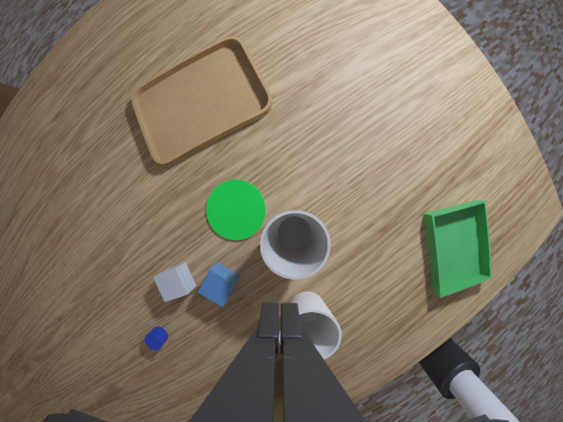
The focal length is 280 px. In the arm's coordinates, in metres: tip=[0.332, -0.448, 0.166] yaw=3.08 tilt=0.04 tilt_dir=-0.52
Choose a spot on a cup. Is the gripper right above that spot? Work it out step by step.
Cup: at (295, 244)
Spot straight below the gripper: (287, 238)
Offset right in the image ≈ 0.012 m
Offset up in the image ≈ -0.008 m
Image right, in the arm's axes = (cos(yaw), sin(yaw)) = (cos(3.08), sin(3.08)) = (-0.998, 0.062)
Image up, in the arm's axes = (-sin(yaw), cos(yaw)) = (-0.062, -0.998)
Move = offset right × image right + offset up × image up = 0.012 × (-0.998, 0.062) + (-0.008) × (-0.062, -0.998) = (-0.011, 0.009) m
Goal = tip + move = (0.332, -0.448) + (-0.011, 0.009) = (0.321, -0.439) m
Distance to move = √((-0.011)² + 0.009²) = 0.014 m
Lined up (within 0.02 m)? 0.014 < 0.02, so yes
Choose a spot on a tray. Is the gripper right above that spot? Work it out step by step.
Tray: at (201, 100)
Spot straight below the gripper: (287, 238)
Offset right in the image ≈ -0.130 m
Offset up in the image ≈ 0.201 m
Image right, in the arm's axes = (cos(yaw), sin(yaw)) = (cos(3.08), sin(3.08)) = (-0.998, 0.062)
Image up, in the arm's axes = (-sin(yaw), cos(yaw)) = (-0.062, -0.998)
Move = offset right × image right + offset up × image up = -0.130 × (-0.998, 0.062) + 0.201 × (-0.062, -0.998) = (0.117, -0.209) m
Goal = tip + move = (0.332, -0.448) + (0.117, -0.209) = (0.449, -0.657) m
Distance to move = √(0.117² + (-0.209)²) = 0.240 m
Lined up (within 0.02 m)? 0.240 ≥ 0.02, so no
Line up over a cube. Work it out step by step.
Cube: at (219, 284)
Spot straight below the gripper: (287, 238)
Offset right in the image ≈ -0.090 m
Offset up in the image ≈ -0.059 m
Image right, in the arm's axes = (cos(yaw), sin(yaw)) = (cos(3.08), sin(3.08)) = (-0.998, 0.062)
Image up, in the arm's axes = (-sin(yaw), cos(yaw)) = (-0.062, -0.998)
Move = offset right × image right + offset up × image up = -0.090 × (-0.998, 0.062) + (-0.059) × (-0.062, -0.998) = (0.093, 0.053) m
Goal = tip + move = (0.332, -0.448) + (0.093, 0.053) = (0.425, -0.395) m
Distance to move = √(0.093² + 0.053²) = 0.107 m
Lined up before the move (within 0.02 m)? 0.107 ≥ 0.02, so no
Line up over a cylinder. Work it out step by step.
Cylinder: at (156, 338)
Spot straight below the gripper: (287, 238)
Offset right in the image ≈ -0.203 m
Offset up in the image ≈ -0.163 m
Image right, in the arm's axes = (cos(yaw), sin(yaw)) = (cos(3.08), sin(3.08)) = (-0.998, 0.062)
Image up, in the arm's axes = (-sin(yaw), cos(yaw)) = (-0.062, -0.998)
Move = offset right × image right + offset up × image up = -0.203 × (-0.998, 0.062) + (-0.163) × (-0.062, -0.998) = (0.213, 0.150) m
Goal = tip + move = (0.332, -0.448) + (0.213, 0.150) = (0.545, -0.298) m
Distance to move = √(0.213² + 0.150²) = 0.261 m
Lined up before the move (within 0.02 m)? 0.261 ≥ 0.02, so no
